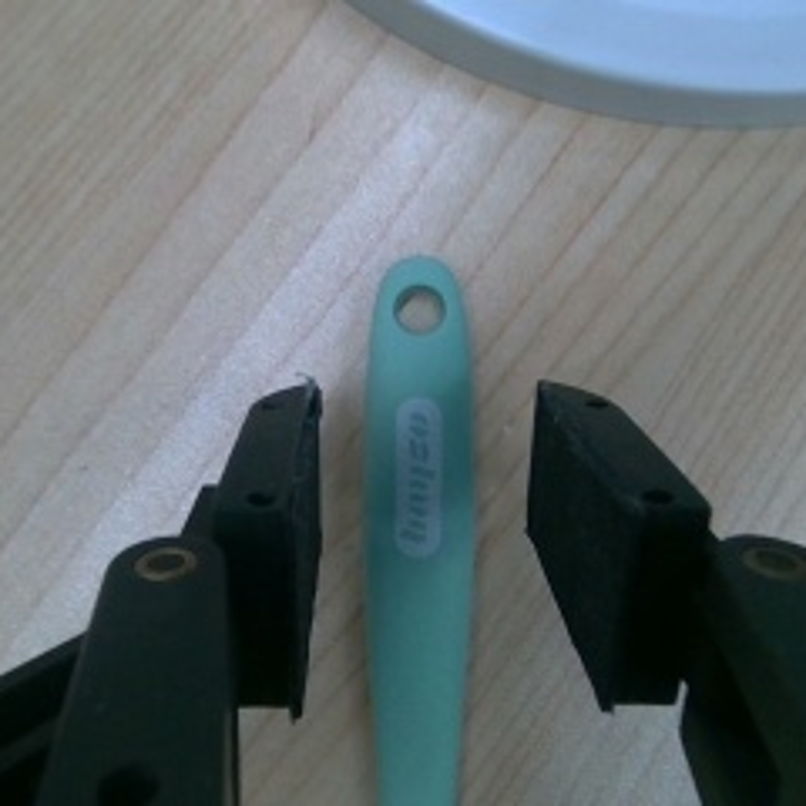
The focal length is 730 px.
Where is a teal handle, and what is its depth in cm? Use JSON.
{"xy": [418, 491], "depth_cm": 11.7}
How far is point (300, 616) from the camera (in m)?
0.079
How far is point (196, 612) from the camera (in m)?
0.063
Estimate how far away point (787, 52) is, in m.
0.111
